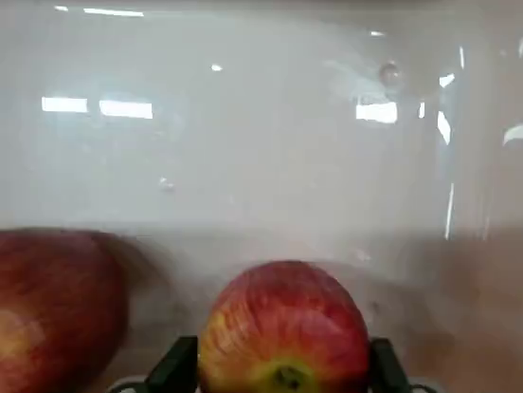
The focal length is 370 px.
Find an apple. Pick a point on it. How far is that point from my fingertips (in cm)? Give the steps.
Where the fingertips would meet: pixel (285, 349), depth ≈ 15.6 cm
Apple: pixel (282, 358), depth ≈ 12.2 cm
Ahead = object depth − fingertip depth = 12.2 − 15.6 = -3.4 cm
Right of the fingertips ≈ 0.1 cm
Down from the fingertips ≈ -0.8 cm
Straight-line distance = √(ahead² + right² + down²) = √((-3.4)² + 0.1² + (-0.8)²) = 3.5 cm
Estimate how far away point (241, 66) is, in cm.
16.7
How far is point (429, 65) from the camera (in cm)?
16.8
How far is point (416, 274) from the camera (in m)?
0.18
